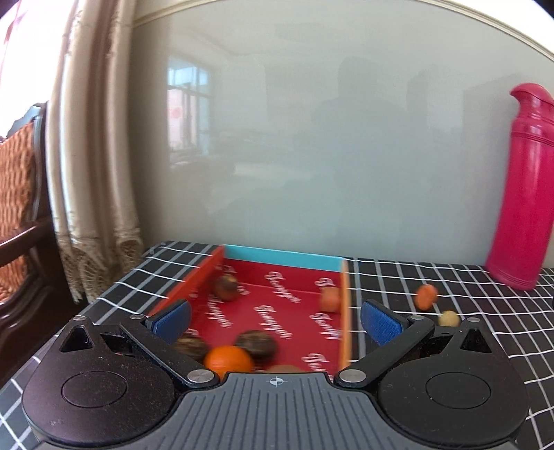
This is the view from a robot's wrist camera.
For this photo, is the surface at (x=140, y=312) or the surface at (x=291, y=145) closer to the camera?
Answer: surface at (x=140, y=312)
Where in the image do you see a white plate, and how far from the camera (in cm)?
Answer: No white plate in view.
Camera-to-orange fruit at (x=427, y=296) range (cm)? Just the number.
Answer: 30.3
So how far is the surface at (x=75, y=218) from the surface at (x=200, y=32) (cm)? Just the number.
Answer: 46.5
